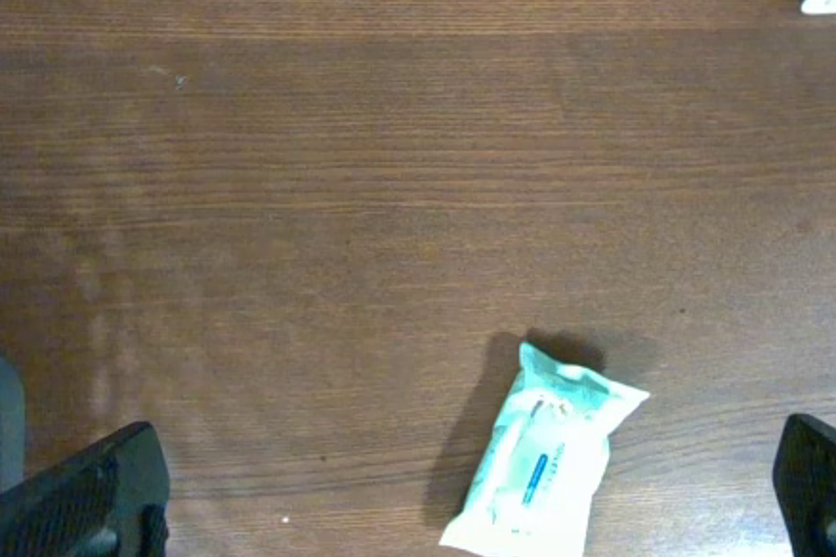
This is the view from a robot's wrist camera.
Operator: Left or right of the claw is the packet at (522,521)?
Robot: right
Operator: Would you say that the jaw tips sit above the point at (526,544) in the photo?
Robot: yes
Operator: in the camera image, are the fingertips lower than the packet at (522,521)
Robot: no
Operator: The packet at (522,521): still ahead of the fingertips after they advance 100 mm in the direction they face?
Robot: yes
